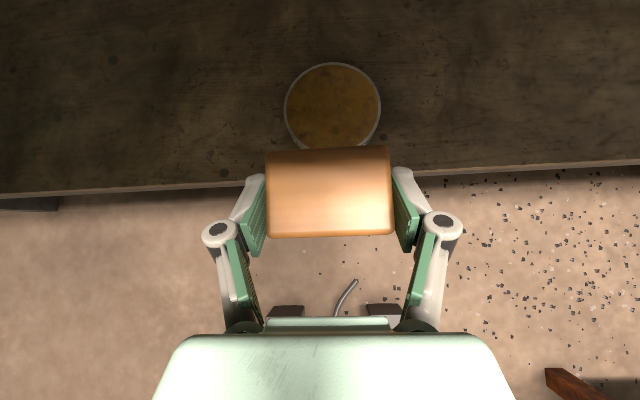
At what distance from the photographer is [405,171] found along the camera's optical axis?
0.127 metres

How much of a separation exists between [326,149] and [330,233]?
0.150 ft

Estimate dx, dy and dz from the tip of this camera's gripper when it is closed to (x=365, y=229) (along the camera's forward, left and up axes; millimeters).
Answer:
(-16, -19, -18)

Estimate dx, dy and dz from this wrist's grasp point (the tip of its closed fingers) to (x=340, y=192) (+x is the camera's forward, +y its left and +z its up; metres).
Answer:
(-0.013, -0.006, 0.002)

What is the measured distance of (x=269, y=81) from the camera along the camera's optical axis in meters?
0.293

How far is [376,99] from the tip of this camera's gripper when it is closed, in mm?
174

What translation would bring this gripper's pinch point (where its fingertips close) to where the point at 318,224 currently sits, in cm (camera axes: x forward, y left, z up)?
(-1.4, 0.6, -1.5)

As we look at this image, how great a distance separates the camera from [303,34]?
0.296 meters

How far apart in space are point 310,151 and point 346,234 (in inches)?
1.94

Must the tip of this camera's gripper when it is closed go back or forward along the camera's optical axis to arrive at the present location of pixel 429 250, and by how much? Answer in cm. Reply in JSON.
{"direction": "back", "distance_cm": 5.1}

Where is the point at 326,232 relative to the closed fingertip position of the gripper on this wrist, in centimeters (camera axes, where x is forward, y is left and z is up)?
(-1.4, 0.1, -1.9)

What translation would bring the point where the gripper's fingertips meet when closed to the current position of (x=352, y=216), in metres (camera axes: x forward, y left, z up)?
(-0.015, -0.012, -0.011)

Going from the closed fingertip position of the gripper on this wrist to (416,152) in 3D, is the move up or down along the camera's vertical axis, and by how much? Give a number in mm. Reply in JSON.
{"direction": "up", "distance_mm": 54}

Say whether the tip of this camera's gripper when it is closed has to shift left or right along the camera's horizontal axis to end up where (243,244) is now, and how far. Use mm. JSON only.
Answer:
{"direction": "left", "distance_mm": 41}

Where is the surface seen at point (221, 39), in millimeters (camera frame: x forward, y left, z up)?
(303, 129, 210)

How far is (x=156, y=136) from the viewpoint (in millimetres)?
297

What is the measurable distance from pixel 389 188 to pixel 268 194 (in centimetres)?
6.5

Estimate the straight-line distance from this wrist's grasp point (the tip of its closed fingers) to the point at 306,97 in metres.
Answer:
0.173

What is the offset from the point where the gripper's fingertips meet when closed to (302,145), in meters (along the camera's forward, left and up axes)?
(0.124, 0.025, 0.059)

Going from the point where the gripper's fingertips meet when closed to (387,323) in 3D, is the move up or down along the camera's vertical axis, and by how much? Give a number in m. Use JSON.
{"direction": "down", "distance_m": 0.033}
